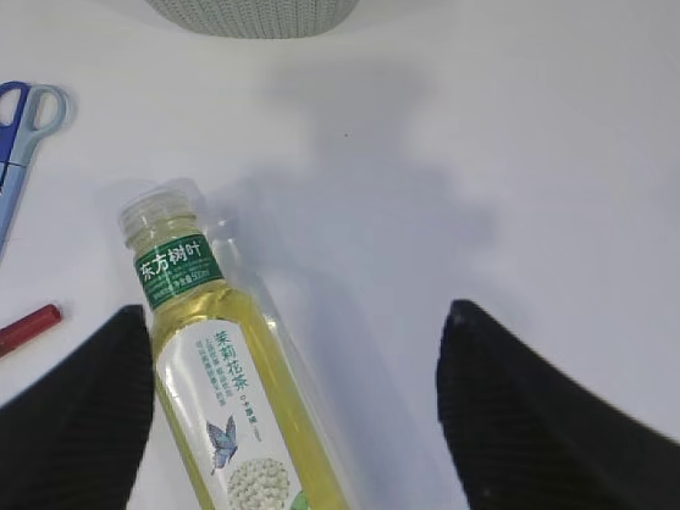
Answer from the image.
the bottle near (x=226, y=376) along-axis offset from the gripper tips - 0.119 m
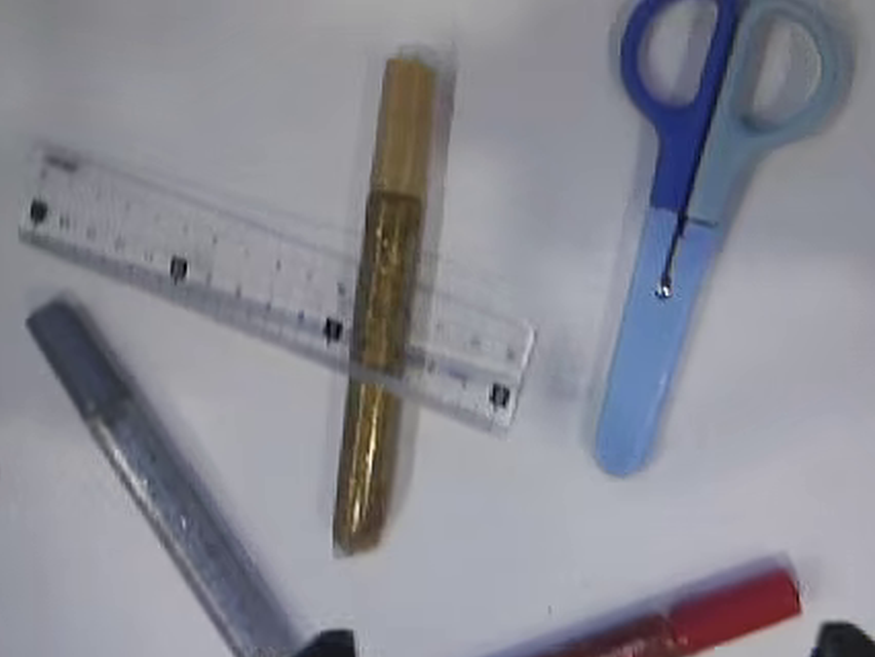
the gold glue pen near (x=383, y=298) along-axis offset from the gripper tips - 0.157 m
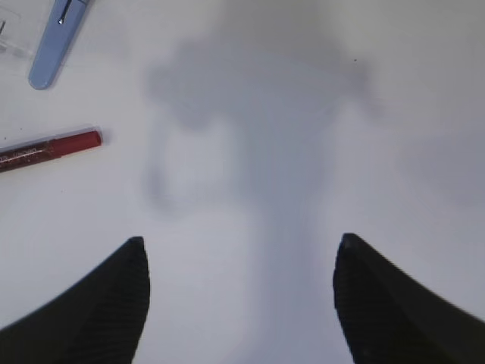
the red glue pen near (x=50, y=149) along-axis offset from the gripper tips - 0.150 m
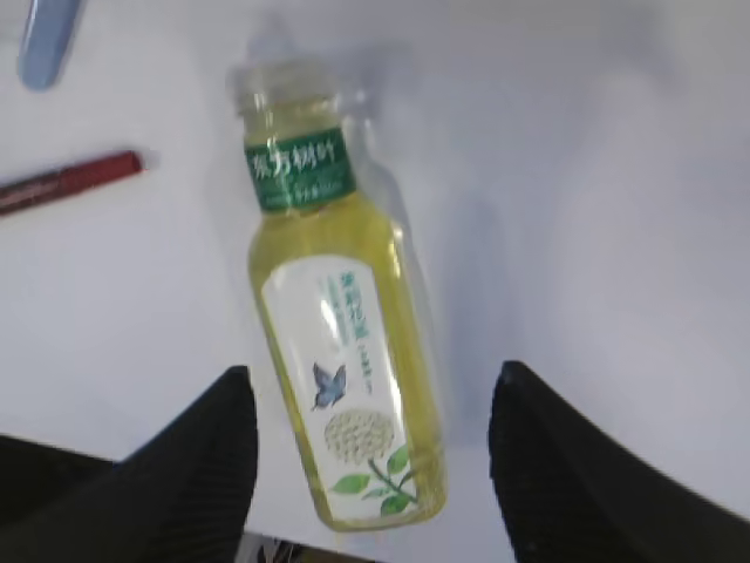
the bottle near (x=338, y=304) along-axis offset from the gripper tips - 0.091 m
